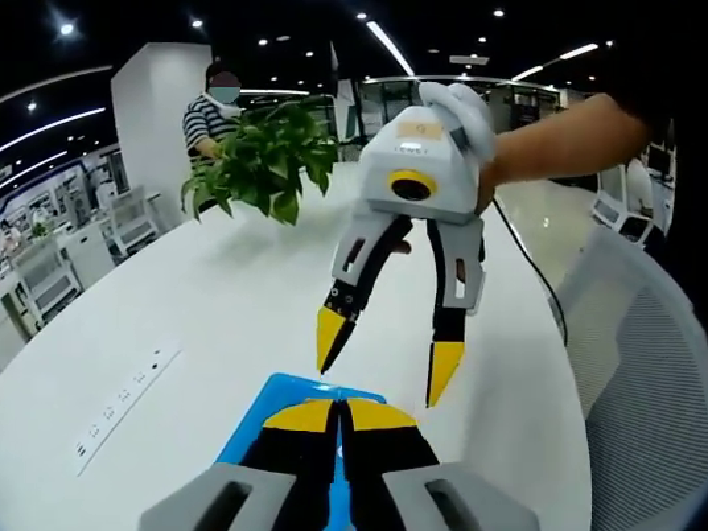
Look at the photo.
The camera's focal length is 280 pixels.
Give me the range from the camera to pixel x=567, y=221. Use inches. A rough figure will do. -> Roughly 103 inches
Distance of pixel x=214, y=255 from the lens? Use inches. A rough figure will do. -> Roughly 27 inches
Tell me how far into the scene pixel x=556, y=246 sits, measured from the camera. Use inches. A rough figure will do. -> Roughly 85 inches
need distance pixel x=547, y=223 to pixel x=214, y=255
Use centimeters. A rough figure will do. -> Roughly 322 centimeters
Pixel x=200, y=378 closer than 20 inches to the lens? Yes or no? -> Yes
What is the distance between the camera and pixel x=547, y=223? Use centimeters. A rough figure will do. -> Roughly 258 centimeters
